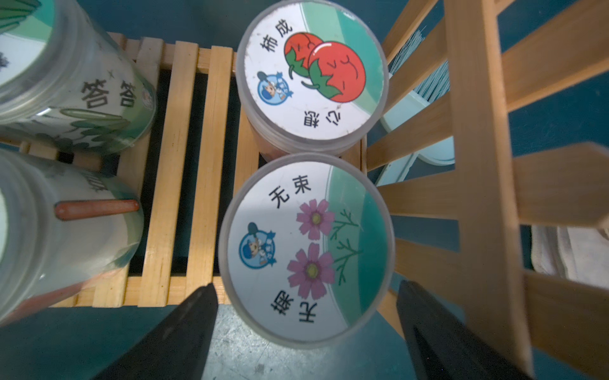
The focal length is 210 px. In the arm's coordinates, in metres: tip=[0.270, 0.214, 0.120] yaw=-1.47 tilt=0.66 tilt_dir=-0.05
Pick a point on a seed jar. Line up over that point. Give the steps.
Seed jar: at (306, 250)
Where the gripper would land: (306, 300)
Gap right in the picture ≈ 0.000 m
Gap up in the picture ≈ 0.020 m
Picture right, in the arm's axes = (cos(yaw), sin(yaw)) = (cos(-1.47), sin(-1.47)) = (0.101, -0.995)
Picture up, in the arm's axes = (-sin(yaw), cos(yaw)) = (0.995, 0.101)
Move = gap right × picture right + gap up × picture up = 0.000 × (0.101, -0.995) + 0.020 × (0.995, 0.101) = (0.020, 0.002) m
Goal = tip + move = (0.270, 0.214) + (0.020, 0.002) = (0.290, 0.216) m
Length of the move = √(0.020² + 0.002²) = 0.02010 m
Lined up before the move (within 0.02 m)? 0.02010 ≥ 0.02, so no
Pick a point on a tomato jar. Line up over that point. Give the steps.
Tomato jar: at (311, 70)
Where the gripper would land: (306, 300)
Gap right in the picture ≈ 0.003 m
Gap up in the picture ≈ 0.107 m
Picture right, in the arm's axes = (cos(yaw), sin(yaw)) = (cos(-1.47), sin(-1.47)) = (0.101, -0.995)
Picture up, in the arm's axes = (-sin(yaw), cos(yaw)) = (0.995, 0.101)
Move = gap right × picture right + gap up × picture up = 0.003 × (0.101, -0.995) + 0.107 × (0.995, 0.101) = (0.107, 0.008) m
Goal = tip + move = (0.270, 0.214) + (0.107, 0.008) = (0.377, 0.222) m
Length of the move = √(0.107² + 0.008²) = 0.107 m
Lined up before the move (within 0.02 m)? 0.107 ≥ 0.02, so no
